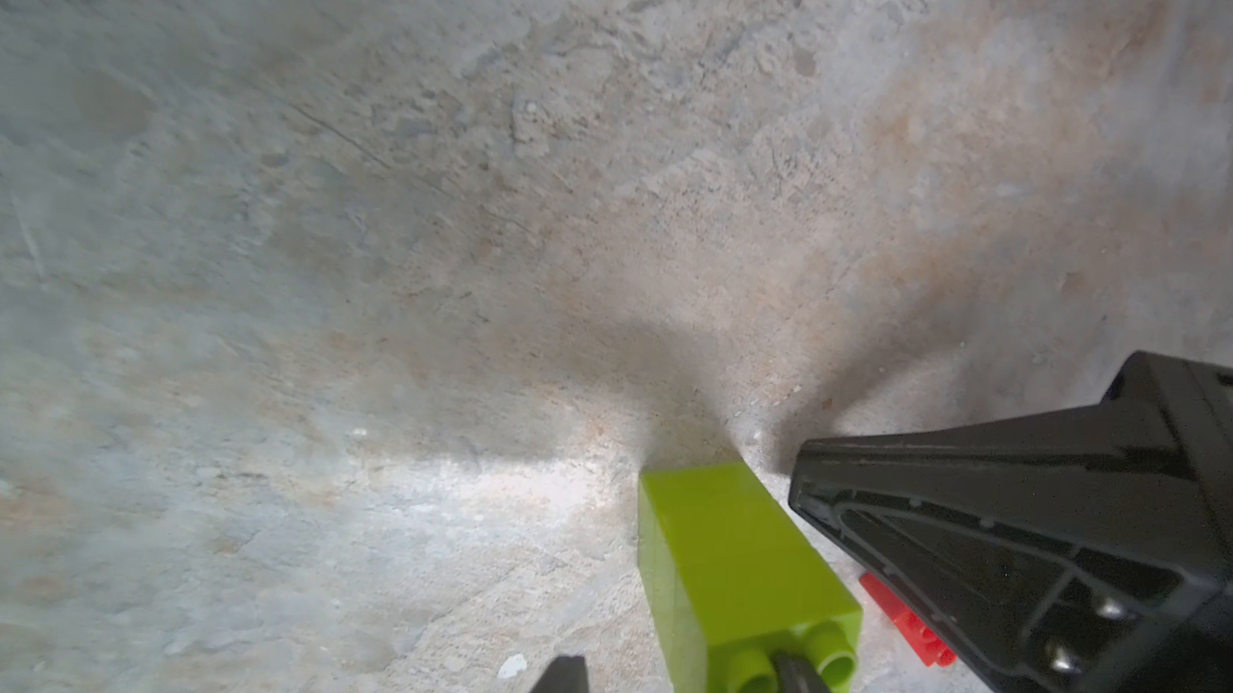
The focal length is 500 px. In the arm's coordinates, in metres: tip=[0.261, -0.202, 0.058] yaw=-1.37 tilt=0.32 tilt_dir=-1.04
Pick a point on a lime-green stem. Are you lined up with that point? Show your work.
Lime-green stem: pixel (730, 578)
Where the gripper would land: (683, 674)
Offset right in the picture ≈ 0.010 m
Offset up in the picture ≈ 0.015 m
Picture right, in the arm's axes = (cos(yaw), sin(yaw)) = (cos(-1.37), sin(-1.37)) = (0.199, -0.980)
Picture up, in the arm's axes = (-sin(yaw), cos(yaw)) = (0.980, 0.199)
Move = offset right × picture right + offset up × picture up = 0.010 × (0.199, -0.980) + 0.015 × (0.980, 0.199) = (0.017, -0.007) m
New position = tip + move = (0.261, -0.202) + (0.017, -0.007) = (0.278, -0.209) m
Length of the move = √(0.017² + (-0.007)²) = 0.018 m
Lined up (within 0.02 m)? 0.018 < 0.02, so yes
